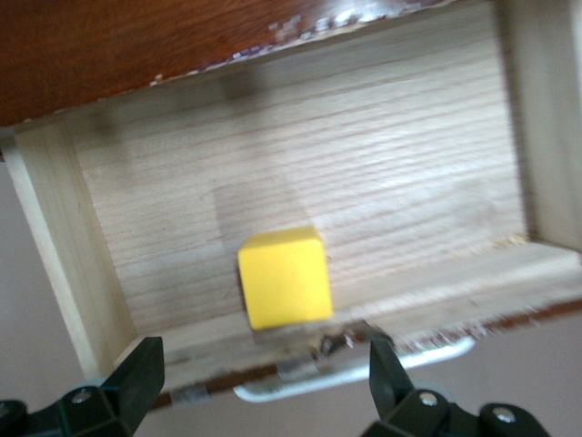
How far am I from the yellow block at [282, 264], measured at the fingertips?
Approximately 0.052 m.
